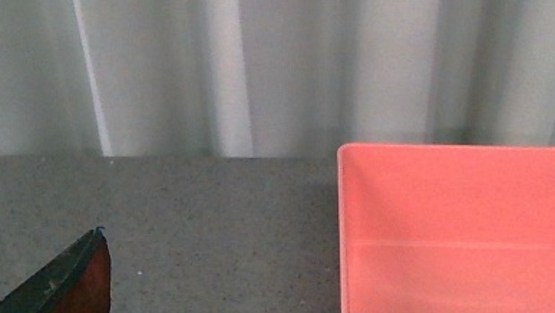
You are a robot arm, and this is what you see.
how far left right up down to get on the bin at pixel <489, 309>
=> Right 15.4 cm, down 29.8 cm
